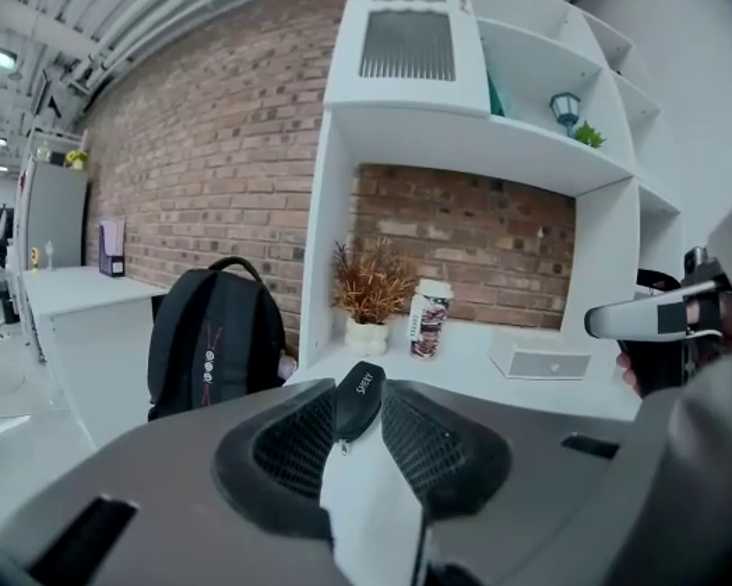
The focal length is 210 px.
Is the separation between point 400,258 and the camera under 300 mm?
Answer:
no
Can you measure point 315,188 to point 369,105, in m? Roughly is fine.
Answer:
Measured point to point, point 315,188 and point 369,105 are 0.18 m apart.
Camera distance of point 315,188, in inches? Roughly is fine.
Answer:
Measured from the camera, point 315,188 is 13 in away.
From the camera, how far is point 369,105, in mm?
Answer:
Seen from the camera, point 369,105 lies at a depth of 291 mm.
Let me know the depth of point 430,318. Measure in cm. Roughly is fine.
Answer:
From the lens, point 430,318 is about 47 cm away.
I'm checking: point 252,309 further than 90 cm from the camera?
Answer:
no
